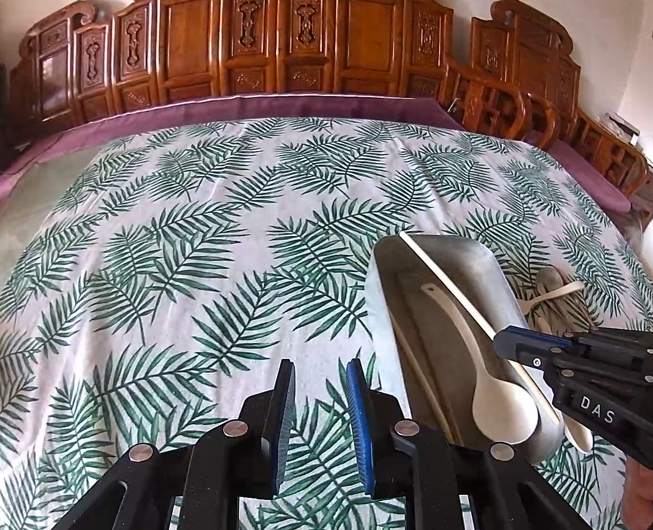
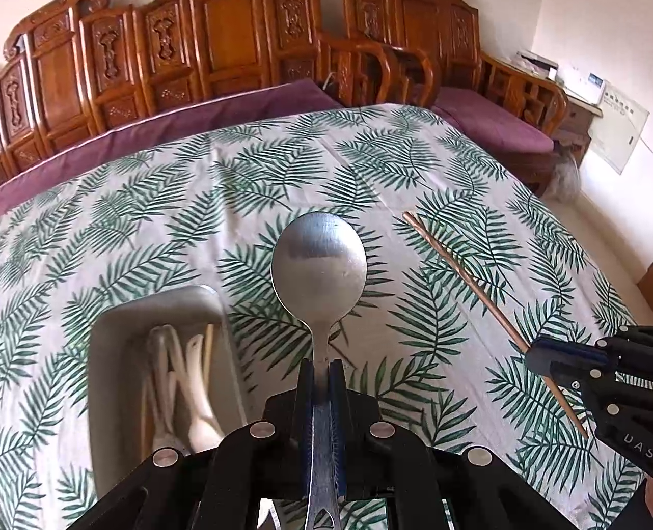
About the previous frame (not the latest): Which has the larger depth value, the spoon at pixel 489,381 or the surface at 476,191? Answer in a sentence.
The surface at 476,191 is deeper.
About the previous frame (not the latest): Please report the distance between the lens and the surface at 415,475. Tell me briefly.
Roughly 6 cm.
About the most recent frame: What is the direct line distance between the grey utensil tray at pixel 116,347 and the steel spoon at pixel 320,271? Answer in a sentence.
It comes to 21 cm.
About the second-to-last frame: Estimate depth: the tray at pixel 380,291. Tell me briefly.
Around 23 cm.
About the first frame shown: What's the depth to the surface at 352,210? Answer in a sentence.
I'd estimate 38 cm.
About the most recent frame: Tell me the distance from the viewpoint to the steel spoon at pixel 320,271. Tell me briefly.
Depth: 14 cm.
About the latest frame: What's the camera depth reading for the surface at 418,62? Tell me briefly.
Approximately 73 cm.
